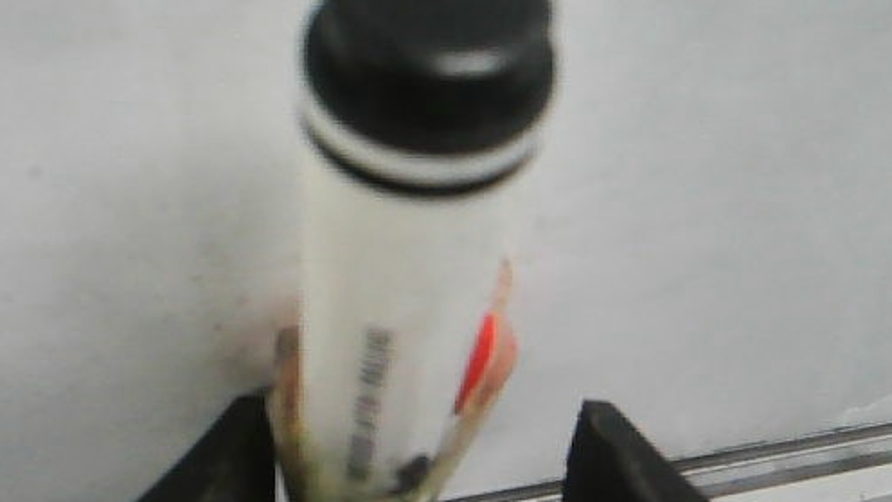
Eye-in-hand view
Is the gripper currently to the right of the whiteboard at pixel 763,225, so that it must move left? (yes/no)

no

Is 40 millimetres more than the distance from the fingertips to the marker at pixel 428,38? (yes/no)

no

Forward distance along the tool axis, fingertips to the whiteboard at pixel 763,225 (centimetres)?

I'd say 1.3 centimetres.

